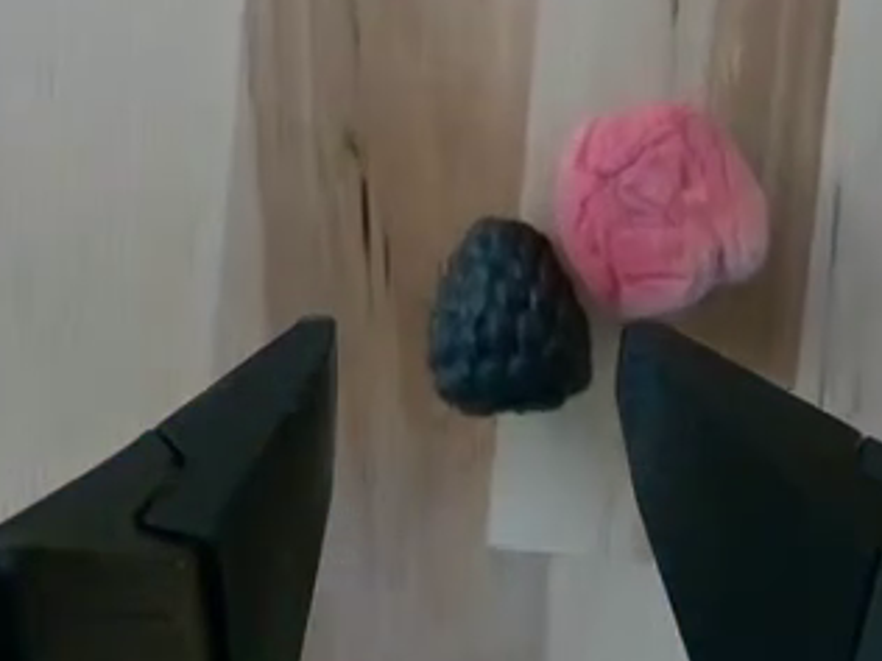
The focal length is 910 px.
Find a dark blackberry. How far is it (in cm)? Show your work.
Pixel: (509, 322)
Edges: (510, 221), (510, 408)
Size in pixels = 408 - 221 = 187 px
Real size ≈ 2.5 cm
Distance from the camera = focal length · real size / size in pixels = 910 · 2.5 / 187 = 12.2 cm
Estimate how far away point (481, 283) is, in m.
0.12
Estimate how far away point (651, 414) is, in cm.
9.5
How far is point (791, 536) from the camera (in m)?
0.07
